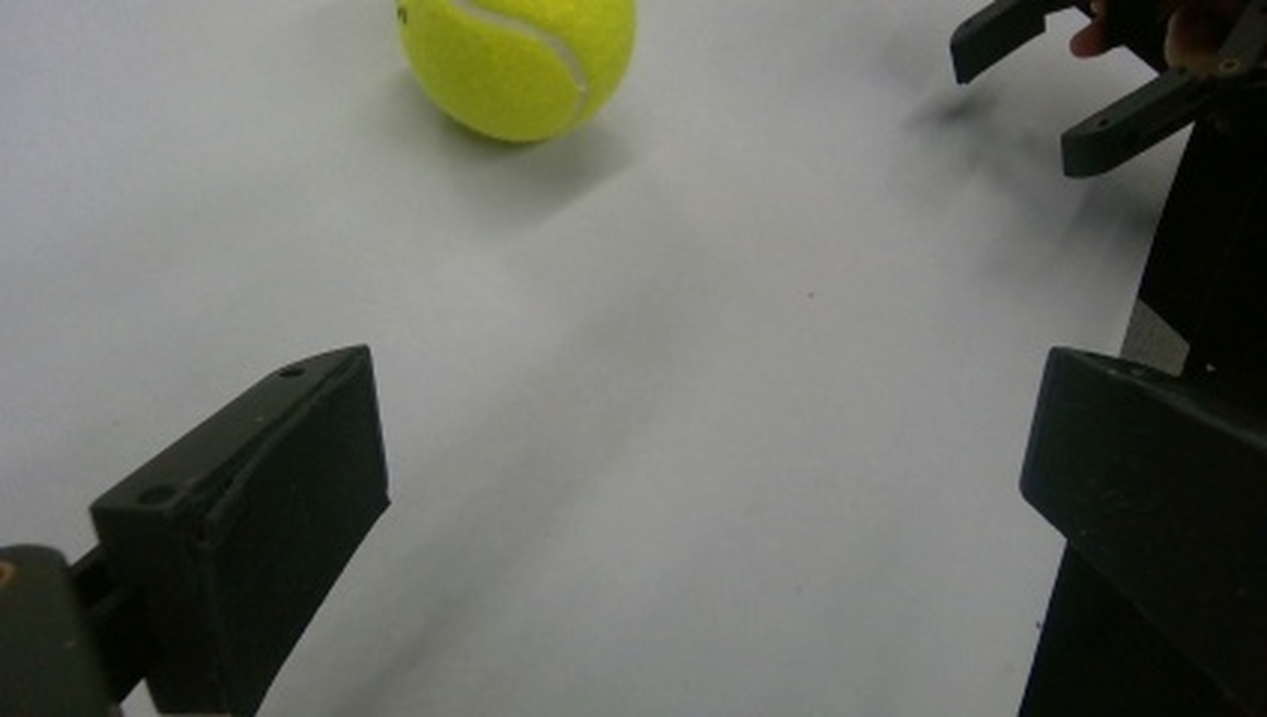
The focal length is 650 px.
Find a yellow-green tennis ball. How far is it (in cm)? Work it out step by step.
Pixel: (521, 61)
Edges: (416, 71), (623, 71)
Size in pixels = 623 - 416 = 207 px
Real size: about 5.5 cm
Depth = focal length * real size / size in pixels = 650 * 5.5 / 207 = 17.3 cm
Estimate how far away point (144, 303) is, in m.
0.149
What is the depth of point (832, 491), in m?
0.189
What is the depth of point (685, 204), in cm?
22.0
